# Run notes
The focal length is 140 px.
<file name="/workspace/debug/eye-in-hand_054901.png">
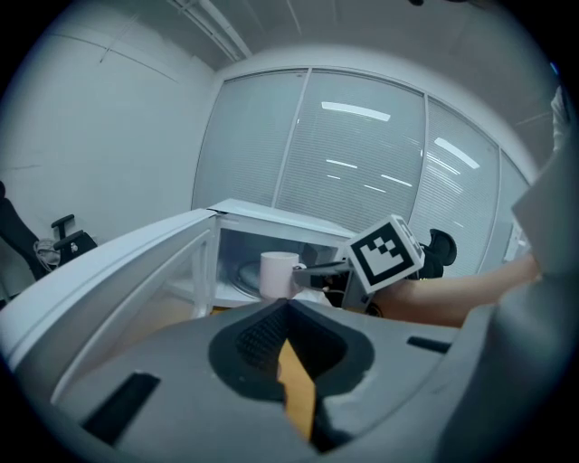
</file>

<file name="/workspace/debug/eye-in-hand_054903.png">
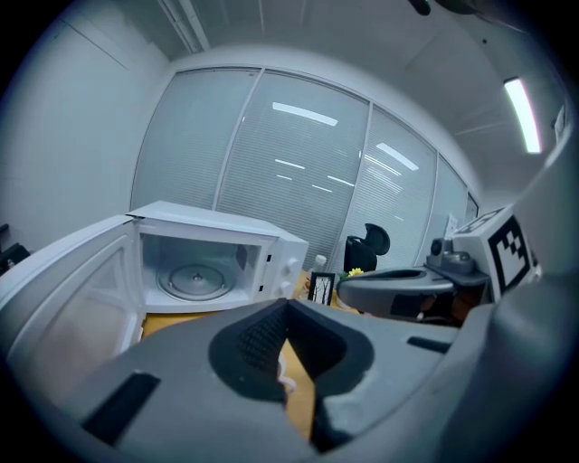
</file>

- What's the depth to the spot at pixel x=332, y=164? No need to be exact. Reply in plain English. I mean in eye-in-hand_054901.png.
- Measured from the camera, the spot at pixel x=332, y=164 is 38 inches away.
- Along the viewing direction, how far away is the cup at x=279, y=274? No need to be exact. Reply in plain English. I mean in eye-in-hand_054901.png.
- The camera is separated from the cup at x=279, y=274 by 10 inches.
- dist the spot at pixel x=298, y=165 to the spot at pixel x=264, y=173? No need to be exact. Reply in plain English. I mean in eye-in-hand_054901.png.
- The 3D distance between the spot at pixel x=298, y=165 and the spot at pixel x=264, y=173 comes to 12 inches.
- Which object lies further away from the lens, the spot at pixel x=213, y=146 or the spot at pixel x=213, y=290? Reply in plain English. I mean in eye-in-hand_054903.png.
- Comparing the spot at pixel x=213, y=146 with the spot at pixel x=213, y=290, the object at greater depth is the spot at pixel x=213, y=146.
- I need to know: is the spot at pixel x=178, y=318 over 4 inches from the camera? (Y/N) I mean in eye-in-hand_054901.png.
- Y
